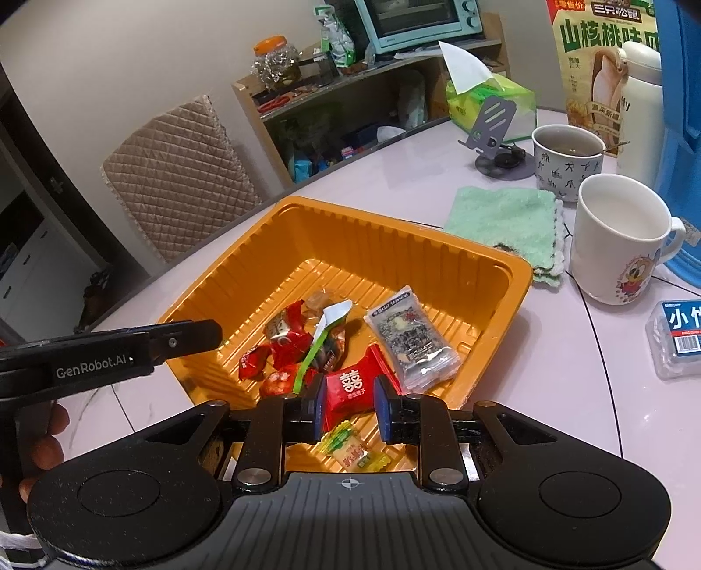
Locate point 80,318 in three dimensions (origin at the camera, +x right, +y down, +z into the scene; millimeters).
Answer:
(-2232, 125, 2031)

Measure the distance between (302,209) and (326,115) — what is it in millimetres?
1036

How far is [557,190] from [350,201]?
0.873ft

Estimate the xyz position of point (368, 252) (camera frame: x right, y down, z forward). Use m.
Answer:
(0.017, -0.047, 0.301)

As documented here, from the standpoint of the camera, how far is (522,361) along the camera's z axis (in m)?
0.225

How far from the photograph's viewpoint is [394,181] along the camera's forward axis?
1.417ft

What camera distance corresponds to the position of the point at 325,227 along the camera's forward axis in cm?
32.6

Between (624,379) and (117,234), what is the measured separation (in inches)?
62.04

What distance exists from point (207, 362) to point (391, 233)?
0.691 ft

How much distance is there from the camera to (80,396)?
0.380 m

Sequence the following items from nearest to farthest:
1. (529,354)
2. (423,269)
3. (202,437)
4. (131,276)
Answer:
(202,437) < (529,354) < (423,269) < (131,276)

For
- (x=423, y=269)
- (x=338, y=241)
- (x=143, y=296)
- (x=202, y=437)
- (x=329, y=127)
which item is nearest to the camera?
(x=202, y=437)

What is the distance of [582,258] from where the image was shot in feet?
0.701

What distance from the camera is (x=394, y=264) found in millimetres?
287

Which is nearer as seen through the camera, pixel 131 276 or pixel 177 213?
pixel 177 213

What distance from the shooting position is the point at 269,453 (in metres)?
0.065

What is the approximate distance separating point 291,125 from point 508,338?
1.171 m

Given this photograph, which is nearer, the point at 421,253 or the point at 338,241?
the point at 421,253

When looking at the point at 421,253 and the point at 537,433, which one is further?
the point at 421,253

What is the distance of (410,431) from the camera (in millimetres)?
95

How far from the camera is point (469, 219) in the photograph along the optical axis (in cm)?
30.2

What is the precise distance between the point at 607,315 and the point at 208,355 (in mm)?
383

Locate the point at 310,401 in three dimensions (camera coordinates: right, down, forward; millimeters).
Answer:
(-13, 32, 102)
